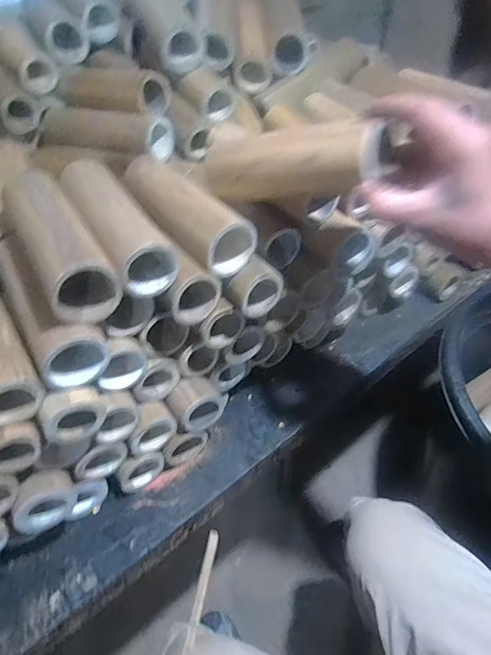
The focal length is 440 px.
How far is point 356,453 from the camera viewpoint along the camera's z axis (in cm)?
108.8

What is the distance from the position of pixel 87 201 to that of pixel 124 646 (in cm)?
84.6

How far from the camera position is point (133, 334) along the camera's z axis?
0.421 metres

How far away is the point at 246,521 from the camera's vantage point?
93.2 cm

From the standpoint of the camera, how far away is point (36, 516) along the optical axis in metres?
0.420

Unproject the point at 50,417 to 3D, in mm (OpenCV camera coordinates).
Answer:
(-165, 76, 369)

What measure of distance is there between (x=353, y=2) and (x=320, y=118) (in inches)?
39.16

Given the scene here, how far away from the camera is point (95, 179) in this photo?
1.460ft

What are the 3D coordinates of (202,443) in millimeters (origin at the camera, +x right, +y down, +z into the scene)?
(-52, 141, 524)

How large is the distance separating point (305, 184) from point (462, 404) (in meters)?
0.366

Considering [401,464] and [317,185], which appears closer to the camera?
[317,185]

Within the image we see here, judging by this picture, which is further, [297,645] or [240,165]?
[297,645]

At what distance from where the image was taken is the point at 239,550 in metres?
0.908

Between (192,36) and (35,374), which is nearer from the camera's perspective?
(35,374)

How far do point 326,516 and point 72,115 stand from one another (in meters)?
0.868

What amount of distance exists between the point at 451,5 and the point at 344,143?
1095 mm

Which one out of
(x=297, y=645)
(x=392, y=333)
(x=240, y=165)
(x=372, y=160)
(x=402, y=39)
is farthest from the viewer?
(x=402, y=39)

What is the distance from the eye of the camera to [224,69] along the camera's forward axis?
64.0 cm

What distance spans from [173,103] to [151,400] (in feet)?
1.264

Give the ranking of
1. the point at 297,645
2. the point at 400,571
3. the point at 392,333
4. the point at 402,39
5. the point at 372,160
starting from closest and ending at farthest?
the point at 372,160 < the point at 400,571 < the point at 392,333 < the point at 297,645 < the point at 402,39

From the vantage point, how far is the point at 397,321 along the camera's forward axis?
0.679 metres

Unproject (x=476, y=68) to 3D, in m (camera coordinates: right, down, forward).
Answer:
(0.630, -0.704, 1.206)

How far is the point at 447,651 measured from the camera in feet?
1.273
